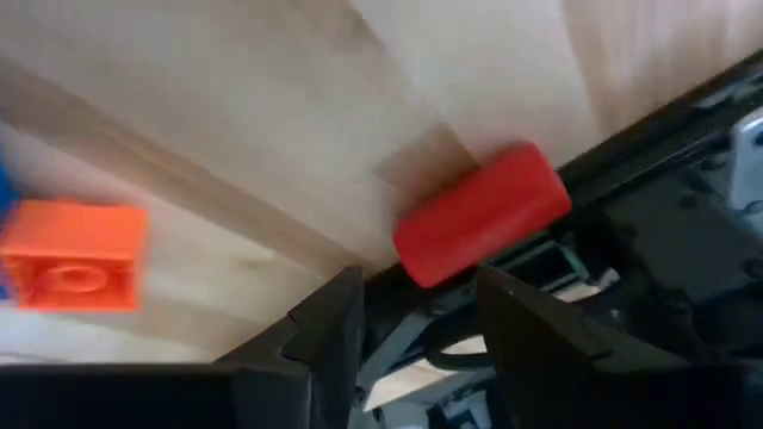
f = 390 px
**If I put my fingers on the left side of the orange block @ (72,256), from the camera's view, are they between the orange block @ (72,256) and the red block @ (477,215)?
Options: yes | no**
no

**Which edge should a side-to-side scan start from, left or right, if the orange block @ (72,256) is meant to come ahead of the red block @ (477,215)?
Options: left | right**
left

